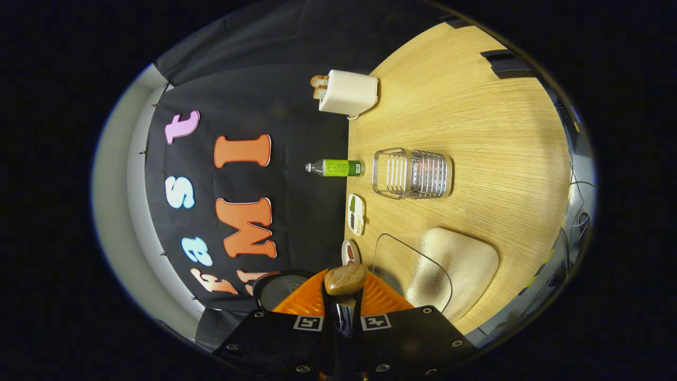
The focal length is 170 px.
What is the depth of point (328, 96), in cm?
37.2
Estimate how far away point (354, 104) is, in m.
0.406
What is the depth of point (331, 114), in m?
0.754
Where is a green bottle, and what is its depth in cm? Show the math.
Position in the image: (339, 168)
Endpoints: (305, 168), (362, 168)
Size in the image = 362 - 305 = 57 px
True size ~ 19.2 cm
Distance from the camera = focal length * true size / size in the image = 170 * 19.2 / 57 = 57.3 cm
